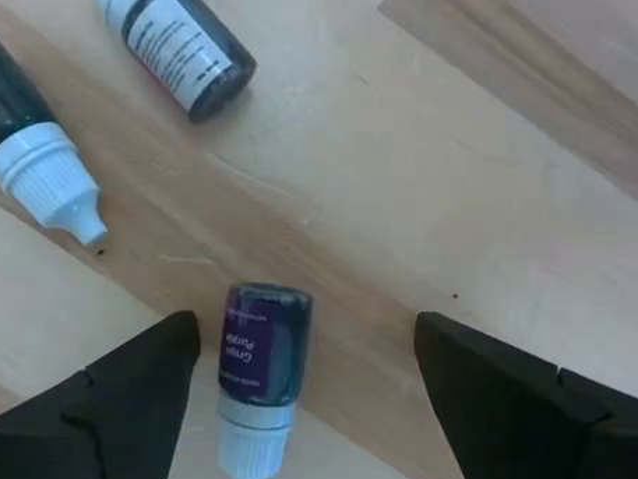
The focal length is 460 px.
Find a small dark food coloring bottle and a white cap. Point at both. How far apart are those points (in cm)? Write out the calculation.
Small dark food coloring bottle: pixel (264, 347), depth ≈ 9.0 cm
White cap: pixel (34, 165), depth ≈ 8.9 cm
Offset across the image ≈ 5.8 cm
Depth offset = 9.0 − 8.9 = 0.1 cm
Total distance = √(offset across the image² + depth offset²) = √(5.8² + 0.1²) = 5.8 cm
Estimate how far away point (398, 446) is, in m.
0.113
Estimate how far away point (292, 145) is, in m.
0.107
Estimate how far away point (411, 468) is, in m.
0.114
